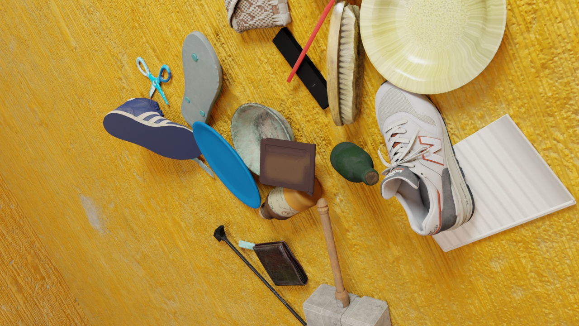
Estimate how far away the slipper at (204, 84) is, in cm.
85.9
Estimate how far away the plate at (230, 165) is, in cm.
88.4
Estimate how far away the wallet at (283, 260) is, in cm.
95.3
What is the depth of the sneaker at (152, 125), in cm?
100.1
